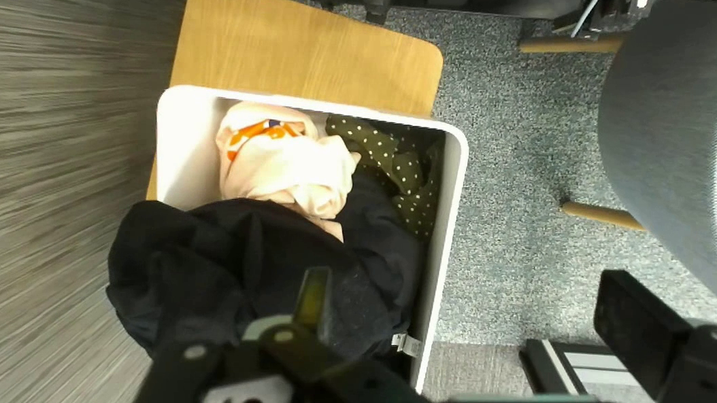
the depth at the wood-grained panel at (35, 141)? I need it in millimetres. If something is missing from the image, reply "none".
I'd say 603 millimetres.

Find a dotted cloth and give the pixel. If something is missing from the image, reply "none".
(379, 147)

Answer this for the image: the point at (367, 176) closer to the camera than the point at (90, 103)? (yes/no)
Yes

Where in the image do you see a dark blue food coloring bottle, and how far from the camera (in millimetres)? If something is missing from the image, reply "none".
none

